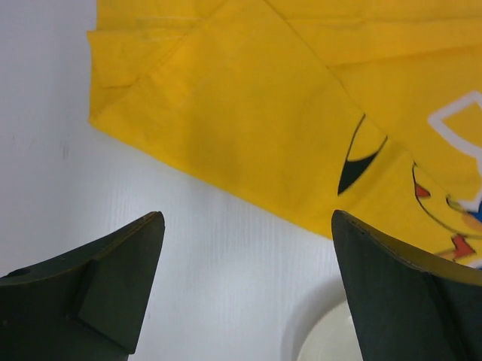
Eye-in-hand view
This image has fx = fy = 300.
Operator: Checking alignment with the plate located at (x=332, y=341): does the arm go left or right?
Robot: right
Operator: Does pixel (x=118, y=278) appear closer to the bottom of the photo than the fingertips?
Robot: yes
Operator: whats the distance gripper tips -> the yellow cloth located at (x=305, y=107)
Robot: 185 millimeters
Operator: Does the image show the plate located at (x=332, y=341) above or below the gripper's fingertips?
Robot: below
